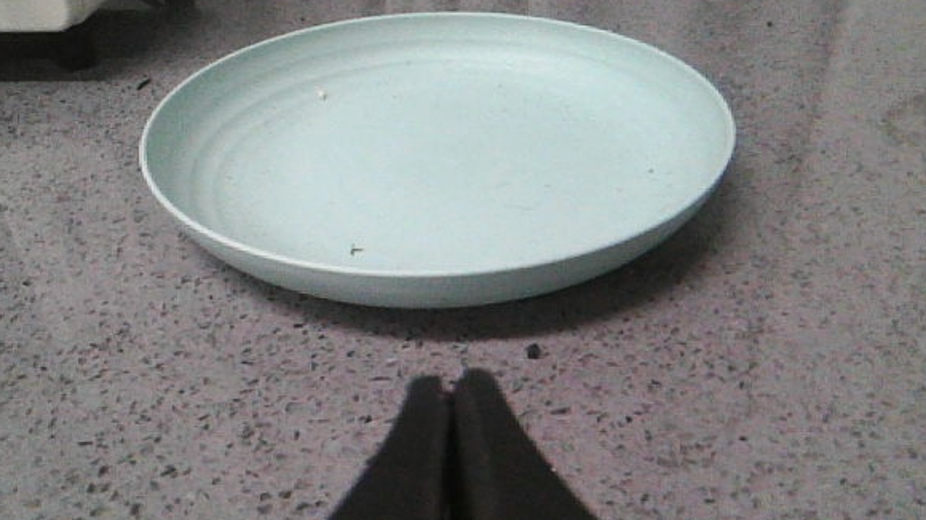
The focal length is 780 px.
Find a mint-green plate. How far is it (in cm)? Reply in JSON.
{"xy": [431, 160], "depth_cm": 29.2}
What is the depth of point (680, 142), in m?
0.28
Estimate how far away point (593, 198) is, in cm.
26.7
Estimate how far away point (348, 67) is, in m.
0.35
